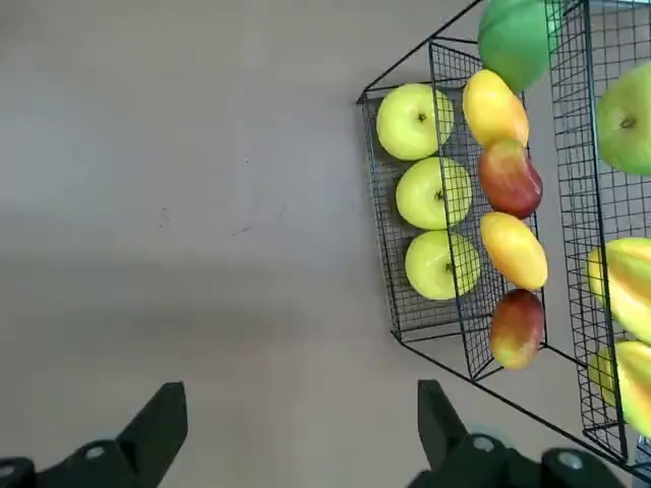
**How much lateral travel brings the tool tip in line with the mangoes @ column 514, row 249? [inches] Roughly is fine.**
Probably 9 inches right.

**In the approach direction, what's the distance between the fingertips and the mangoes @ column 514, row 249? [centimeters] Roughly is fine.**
31 centimeters.

